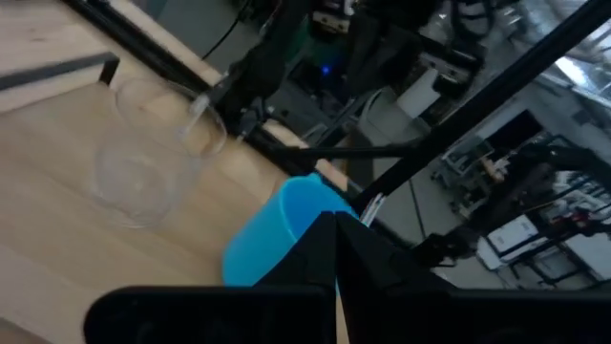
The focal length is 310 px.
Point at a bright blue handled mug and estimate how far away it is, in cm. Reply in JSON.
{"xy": [258, 248], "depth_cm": 21.4}
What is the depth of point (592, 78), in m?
3.750
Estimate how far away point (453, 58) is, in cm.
28.6
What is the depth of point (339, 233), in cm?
8.8
